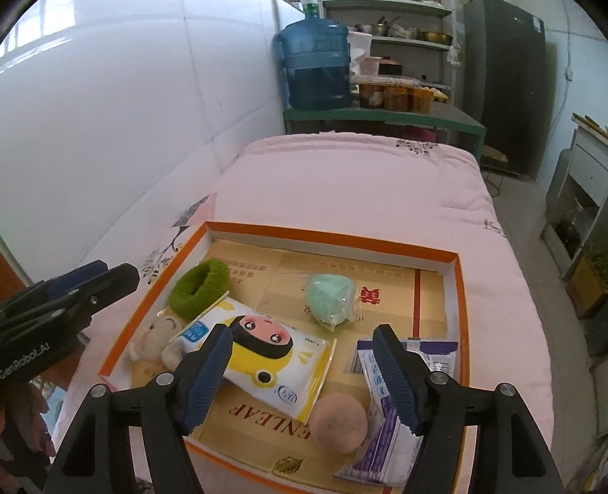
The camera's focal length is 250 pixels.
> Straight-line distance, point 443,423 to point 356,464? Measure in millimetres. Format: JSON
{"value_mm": 106}
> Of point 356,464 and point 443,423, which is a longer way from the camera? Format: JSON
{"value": "point 356,464"}
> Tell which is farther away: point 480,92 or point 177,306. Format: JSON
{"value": "point 480,92"}
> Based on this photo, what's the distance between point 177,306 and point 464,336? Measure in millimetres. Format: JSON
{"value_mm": 256}
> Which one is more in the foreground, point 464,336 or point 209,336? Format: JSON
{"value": "point 209,336"}
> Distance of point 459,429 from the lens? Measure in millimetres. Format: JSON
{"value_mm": 45}
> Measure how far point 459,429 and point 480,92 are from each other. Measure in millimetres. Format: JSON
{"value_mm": 2091}
